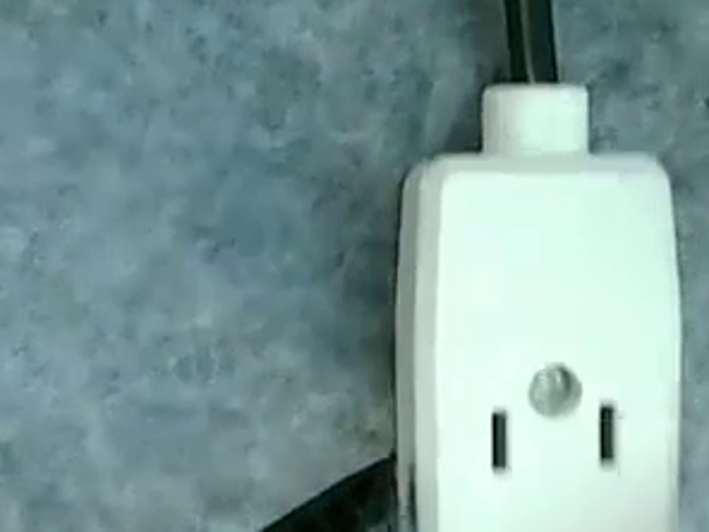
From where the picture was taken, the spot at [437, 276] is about 116 millimetres away.
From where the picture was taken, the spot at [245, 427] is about 136 millimetres away.
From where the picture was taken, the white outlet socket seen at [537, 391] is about 118 millimetres away.
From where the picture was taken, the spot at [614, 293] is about 116 millimetres away.
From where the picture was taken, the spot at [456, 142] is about 129 millimetres away.
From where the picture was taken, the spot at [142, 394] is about 134 millimetres away.
